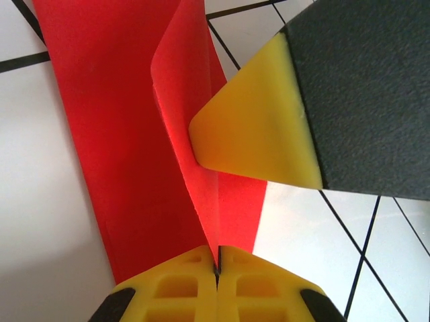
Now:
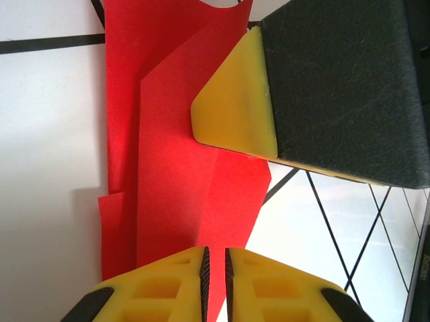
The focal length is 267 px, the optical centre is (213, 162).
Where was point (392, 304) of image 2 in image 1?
[415, 273]
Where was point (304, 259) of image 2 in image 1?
[308, 242]
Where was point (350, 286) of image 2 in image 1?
[364, 261]
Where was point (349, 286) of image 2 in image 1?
[364, 262]
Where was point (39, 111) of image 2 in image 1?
out of view
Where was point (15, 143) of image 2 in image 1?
out of view
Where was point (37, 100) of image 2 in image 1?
out of view
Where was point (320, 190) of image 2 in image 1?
hidden
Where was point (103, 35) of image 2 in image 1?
[46, 52]
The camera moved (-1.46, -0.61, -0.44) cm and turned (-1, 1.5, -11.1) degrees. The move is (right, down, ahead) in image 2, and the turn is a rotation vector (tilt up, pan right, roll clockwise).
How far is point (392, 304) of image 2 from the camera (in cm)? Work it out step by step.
Match in image 1: (415, 273)
Lens distortion: small
Corrected for the turn = (415, 273) rotated by (1, -1.5, 11.1) degrees = (379, 301)
Parallax in x = 379 - 392 = -13 px
Pixels from centre = 379 - 213 = 166 px
Depth = (focal length * move right - pixels from centre * move ahead) / parallax = (267 * (-1.46) - 166 * (-0.44)) / (-13) = (-389.82 - (-73.04)) / (-13) = -316.78 / (-13) = 24.4 cm
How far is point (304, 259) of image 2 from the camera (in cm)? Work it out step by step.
Match in image 1: (308, 242)
Lens distortion: small
Corrected for the turn = (308, 242) rotated by (1, -1.5, 11.1) degrees = (283, 252)
Parallax in x = 283 - 304 = -21 px
Pixels from centre = 283 - 213 = 70 px
Depth = (focal length * move right - pixels from centre * move ahead) / parallax = (267 * (-1.46) - 70 * (-0.44)) / (-21) = (-389.82 - (-30.8)) / (-21) = -359.02 / (-21) = 17.1 cm
